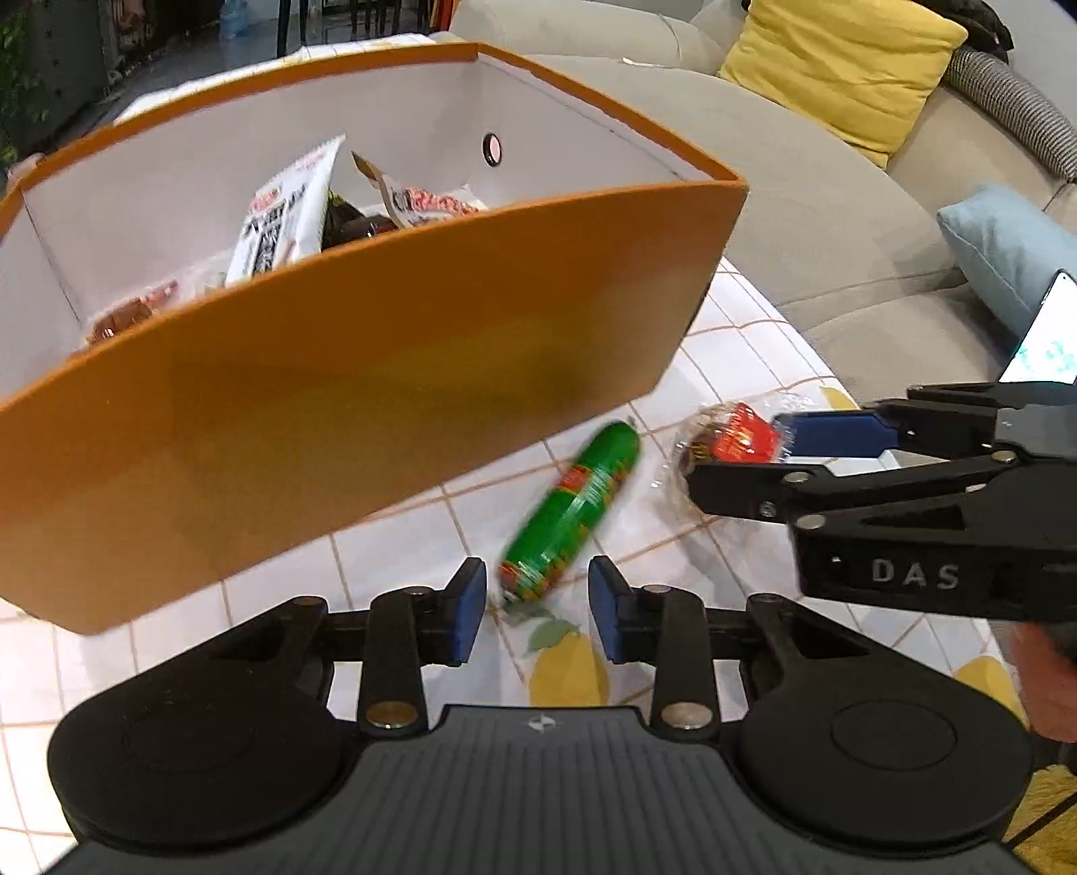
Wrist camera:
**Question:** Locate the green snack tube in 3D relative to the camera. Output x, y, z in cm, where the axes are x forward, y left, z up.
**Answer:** (17.1, -0.6, -2.6)

